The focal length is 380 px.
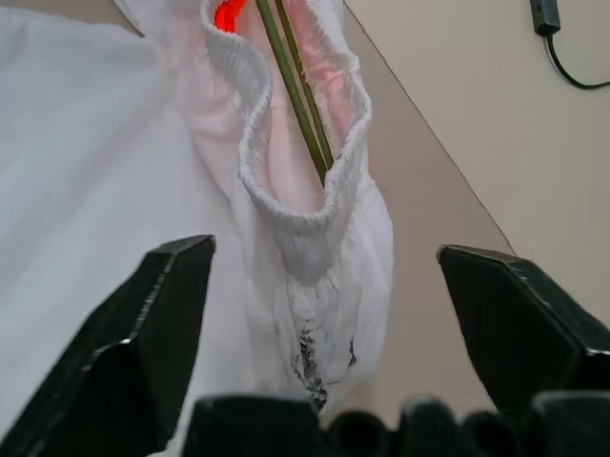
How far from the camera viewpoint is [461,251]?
0.303ft

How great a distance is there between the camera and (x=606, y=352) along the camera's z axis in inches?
2.23

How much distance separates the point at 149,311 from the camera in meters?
0.063

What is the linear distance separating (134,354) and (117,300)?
11 millimetres

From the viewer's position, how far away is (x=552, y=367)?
0.204 ft

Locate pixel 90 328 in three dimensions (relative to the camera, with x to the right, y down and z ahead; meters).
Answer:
(-0.034, 0.016, 0.060)

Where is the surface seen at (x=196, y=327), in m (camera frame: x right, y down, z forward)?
(-0.024, 0.023, 0.087)

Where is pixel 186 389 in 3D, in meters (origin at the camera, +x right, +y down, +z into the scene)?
(-0.023, 0.034, 0.077)

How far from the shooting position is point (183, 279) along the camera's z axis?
0.255ft

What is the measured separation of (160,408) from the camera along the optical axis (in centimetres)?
6.5

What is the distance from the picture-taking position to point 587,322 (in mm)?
62

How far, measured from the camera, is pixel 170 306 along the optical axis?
70 mm

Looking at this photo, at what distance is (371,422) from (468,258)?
4.6 centimetres

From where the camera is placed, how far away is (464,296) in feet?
0.295
